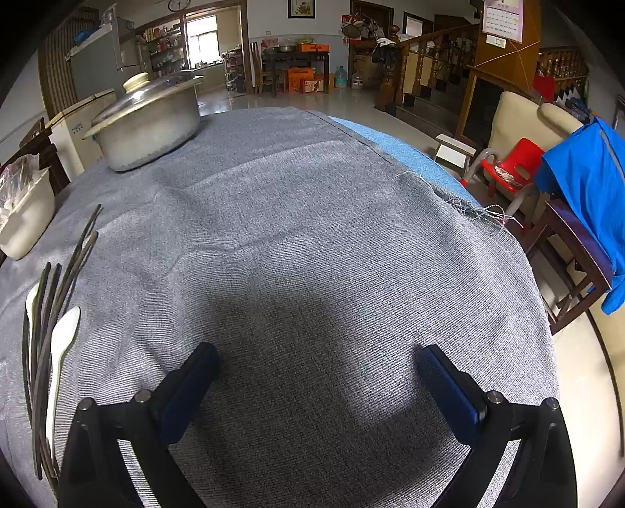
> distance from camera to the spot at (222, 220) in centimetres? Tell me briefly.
About 15.9 centimetres from the camera.
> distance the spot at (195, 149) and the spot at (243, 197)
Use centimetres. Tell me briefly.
About 15.9 centimetres apart.
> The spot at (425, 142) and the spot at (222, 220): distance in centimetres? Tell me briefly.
I get 217.2 centimetres.
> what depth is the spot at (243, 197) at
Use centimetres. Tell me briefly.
It's roughly 17.6 centimetres from the lens.
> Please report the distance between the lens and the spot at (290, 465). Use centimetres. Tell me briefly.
About 7.5 centimetres.
